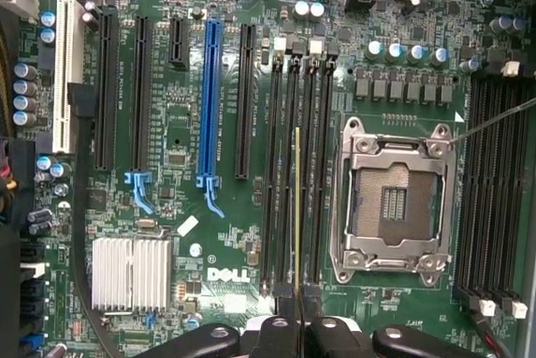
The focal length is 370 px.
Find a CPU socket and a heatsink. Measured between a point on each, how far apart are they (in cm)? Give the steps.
CPU socket: at (393, 185), depth ≈ 22.8 cm
Heatsink: at (131, 268), depth ≈ 21.9 cm
Difference across the image ≈ 16.7 cm
Depth difference = 22.8 - 21.9 = 0.9 cm
Distance = √(difference across the image² + depth difference²) = √(16.7² + 0.9²) = 16.7 cm
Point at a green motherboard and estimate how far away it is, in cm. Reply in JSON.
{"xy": [223, 275], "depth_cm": 23.0}
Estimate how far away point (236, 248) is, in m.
0.229
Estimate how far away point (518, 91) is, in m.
0.228
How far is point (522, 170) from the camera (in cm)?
23.1
